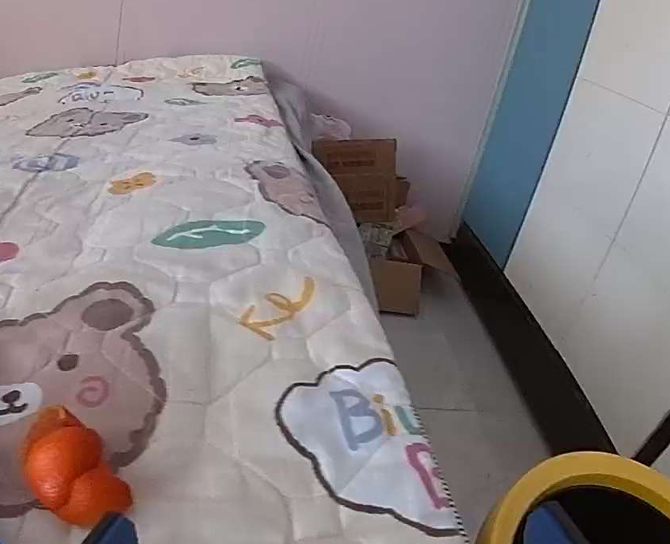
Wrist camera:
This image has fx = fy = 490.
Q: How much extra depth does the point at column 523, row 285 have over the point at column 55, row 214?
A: 33.1 inches
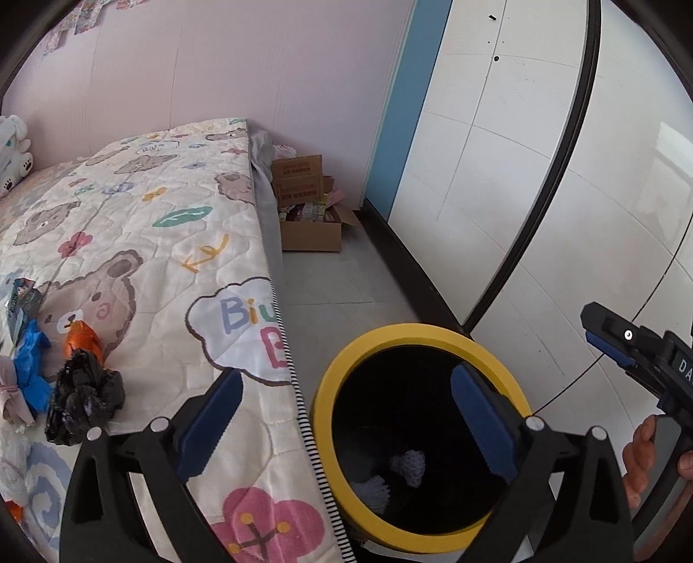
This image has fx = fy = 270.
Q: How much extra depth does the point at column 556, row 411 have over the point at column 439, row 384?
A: 5.8 inches
